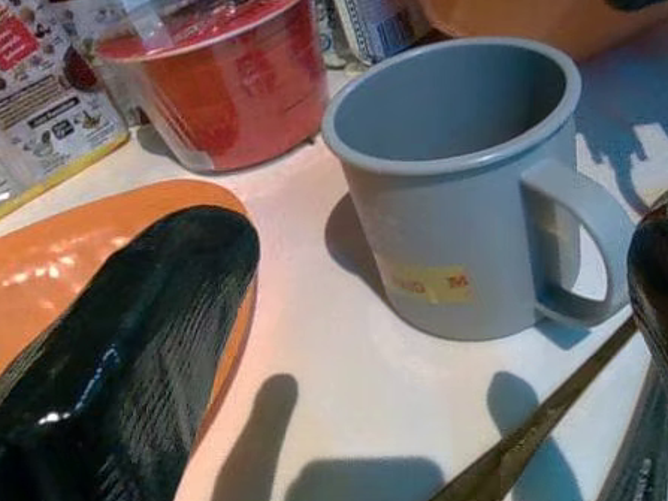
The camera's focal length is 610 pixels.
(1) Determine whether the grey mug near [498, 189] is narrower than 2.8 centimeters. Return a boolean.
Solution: False
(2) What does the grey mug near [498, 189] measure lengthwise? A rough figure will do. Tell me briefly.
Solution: Somewhere around 11 centimeters.
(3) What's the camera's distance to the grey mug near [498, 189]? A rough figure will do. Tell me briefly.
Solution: Its depth is about 17 centimeters.
